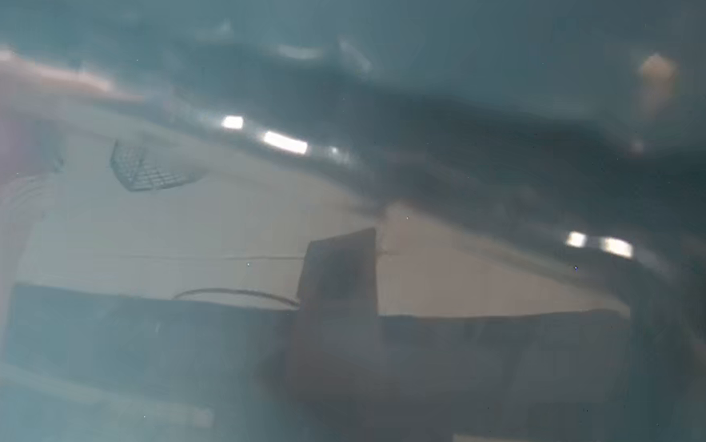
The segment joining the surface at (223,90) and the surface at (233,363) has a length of 6.3 centimeters.
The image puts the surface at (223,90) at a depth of 13.2 centimeters.
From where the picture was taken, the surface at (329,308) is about 13.1 centimeters away.
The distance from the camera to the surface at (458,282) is 13.1 centimeters.
